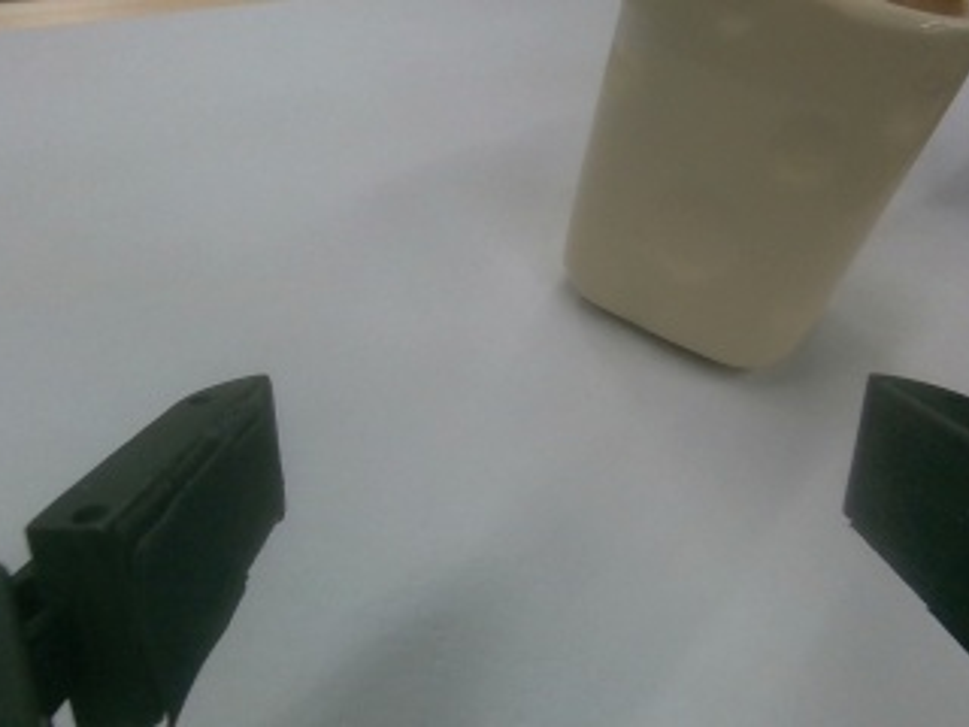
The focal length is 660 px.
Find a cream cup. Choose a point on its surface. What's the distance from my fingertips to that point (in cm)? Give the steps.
Where the fingertips would meet: at (553, 407), depth ≈ 11.4 cm
Cream cup: at (764, 168), depth ≈ 16.1 cm
Ahead = object depth - fingertip depth = 16.1 - 11.4 = 4.7 cm
Right of the fingertips ≈ 5.6 cm
Down from the fingertips ≈ -5.6 cm
Distance = √(ahead² + right² + down²) = √(4.7² + 5.6² + (-5.6)²) = 9.2 cm
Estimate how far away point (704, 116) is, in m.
0.161
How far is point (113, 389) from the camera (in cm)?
17.5
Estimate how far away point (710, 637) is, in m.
0.149
